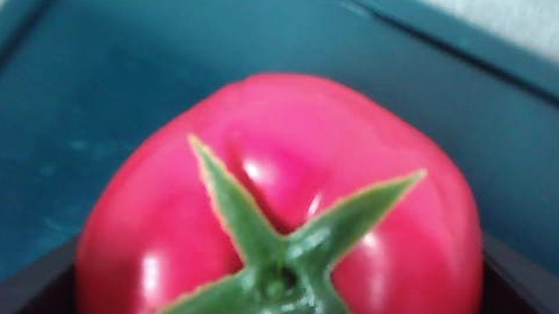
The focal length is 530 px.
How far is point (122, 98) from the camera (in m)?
0.168
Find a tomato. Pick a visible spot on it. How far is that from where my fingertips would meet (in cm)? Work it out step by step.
Where the fingertips would meet: at (282, 236), depth ≈ 12.3 cm
Tomato: at (228, 278), depth ≈ 8.8 cm
Forward = object depth - fingertip depth = 8.8 - 12.3 = -3.5 cm
Right of the fingertips ≈ -0.9 cm
Down from the fingertips ≈ -0.1 cm
Total distance = √(forward² + right² + down²) = √((-3.5)² + (-0.9)² + (-0.1)²) = 3.6 cm
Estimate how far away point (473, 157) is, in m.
0.155
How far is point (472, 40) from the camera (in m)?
0.162
